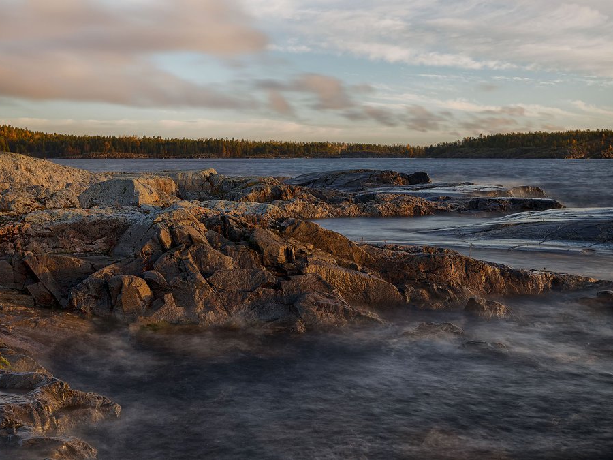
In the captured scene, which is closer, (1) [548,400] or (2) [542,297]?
(1) [548,400]

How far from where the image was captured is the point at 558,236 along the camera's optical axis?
17.9m

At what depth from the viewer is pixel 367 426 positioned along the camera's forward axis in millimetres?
5745

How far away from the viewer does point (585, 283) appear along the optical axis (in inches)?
437

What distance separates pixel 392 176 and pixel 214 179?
20604mm

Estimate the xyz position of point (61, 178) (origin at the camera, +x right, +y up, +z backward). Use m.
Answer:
(-5.96, 1.24, -14.41)

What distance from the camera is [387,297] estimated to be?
33.0 ft

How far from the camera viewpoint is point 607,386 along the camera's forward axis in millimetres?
6823

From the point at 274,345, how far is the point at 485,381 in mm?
2878

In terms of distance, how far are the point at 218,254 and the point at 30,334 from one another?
3090 millimetres

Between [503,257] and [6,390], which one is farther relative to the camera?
[503,257]

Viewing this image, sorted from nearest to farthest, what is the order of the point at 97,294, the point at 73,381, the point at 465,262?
the point at 73,381 < the point at 97,294 < the point at 465,262

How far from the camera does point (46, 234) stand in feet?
37.2

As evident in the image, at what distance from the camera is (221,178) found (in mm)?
30443

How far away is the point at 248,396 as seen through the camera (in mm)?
6545

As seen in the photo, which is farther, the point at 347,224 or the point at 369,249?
the point at 347,224

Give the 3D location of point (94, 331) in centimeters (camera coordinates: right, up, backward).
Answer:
(-306, -146, -852)

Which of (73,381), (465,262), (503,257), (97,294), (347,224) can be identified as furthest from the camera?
(347,224)

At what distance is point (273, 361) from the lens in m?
7.66

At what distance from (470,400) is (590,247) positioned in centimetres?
1184

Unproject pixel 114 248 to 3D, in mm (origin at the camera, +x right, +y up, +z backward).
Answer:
(-3638, -349, -11218)

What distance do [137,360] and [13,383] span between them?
6.35ft

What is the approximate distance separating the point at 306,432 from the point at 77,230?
24.8 ft
